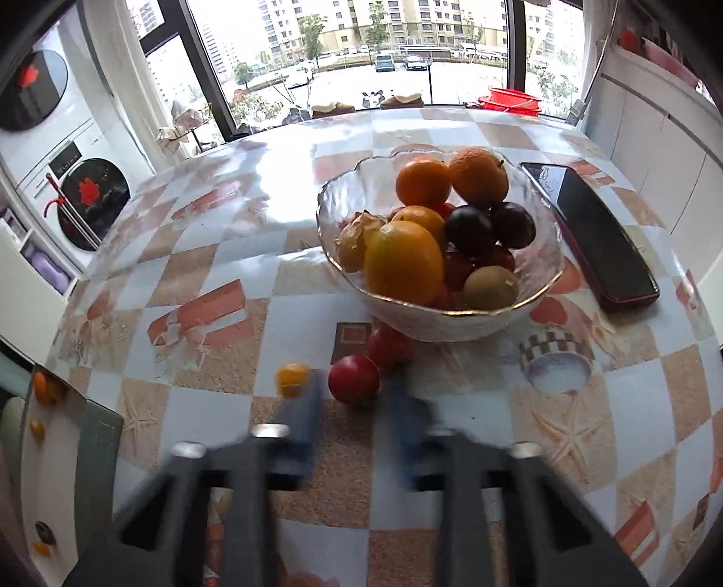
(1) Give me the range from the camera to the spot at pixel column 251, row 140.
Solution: About 35.2 centimeters
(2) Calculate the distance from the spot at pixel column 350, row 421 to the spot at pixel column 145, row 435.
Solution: About 14.2 centimeters
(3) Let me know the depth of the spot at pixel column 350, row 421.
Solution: About 12.4 centimeters
